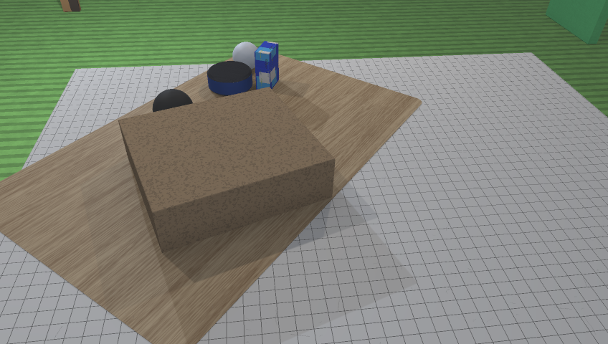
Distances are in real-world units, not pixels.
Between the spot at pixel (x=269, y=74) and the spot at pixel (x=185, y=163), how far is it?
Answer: 33.3 cm
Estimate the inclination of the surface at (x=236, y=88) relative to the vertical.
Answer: 0°
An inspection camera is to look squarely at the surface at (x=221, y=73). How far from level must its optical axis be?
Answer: 90°
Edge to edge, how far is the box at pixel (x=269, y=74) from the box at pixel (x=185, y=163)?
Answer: 10.6 cm
